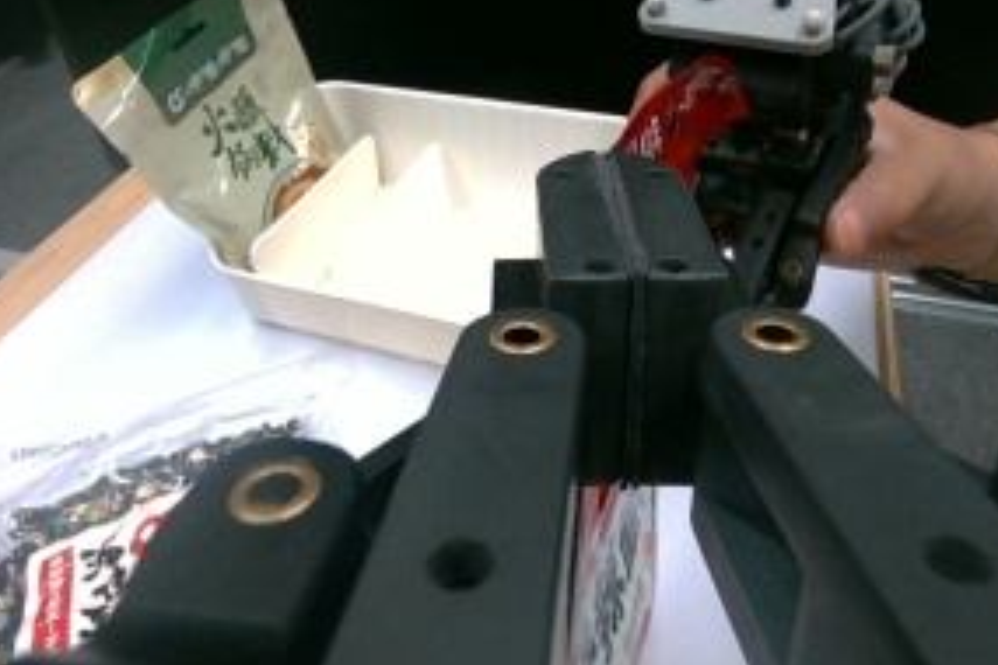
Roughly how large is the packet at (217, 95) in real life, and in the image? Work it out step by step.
Physical size: about 12.2 cm
Edge pixels: (166, 22), (294, 202)
Size in the image = sqrt((294 - 166)^2 + (202 - 22)^2) = 221 px
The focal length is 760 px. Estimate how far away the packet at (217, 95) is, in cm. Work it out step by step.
Depth = focal length * physical size / size in the image = 760 * 12.2 / 221 = 42.0 cm
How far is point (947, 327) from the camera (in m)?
1.313
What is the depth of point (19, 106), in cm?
214.9
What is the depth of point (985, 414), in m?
1.170
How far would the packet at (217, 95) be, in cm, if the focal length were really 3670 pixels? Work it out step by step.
Depth = focal length * physical size / size in the image = 3670 * 12.2 / 221 = 202.6 cm
